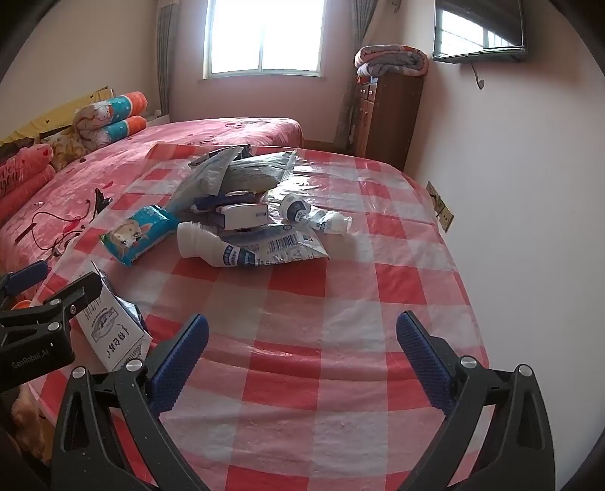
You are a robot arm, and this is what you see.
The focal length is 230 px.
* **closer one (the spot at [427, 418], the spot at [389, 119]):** The spot at [427, 418]
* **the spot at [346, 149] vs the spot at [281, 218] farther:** The spot at [346, 149]
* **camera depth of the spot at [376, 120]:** 1.32 meters
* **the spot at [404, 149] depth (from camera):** 1.42 meters
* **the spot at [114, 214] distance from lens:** 0.31 meters
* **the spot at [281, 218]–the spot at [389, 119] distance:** 1.41 meters
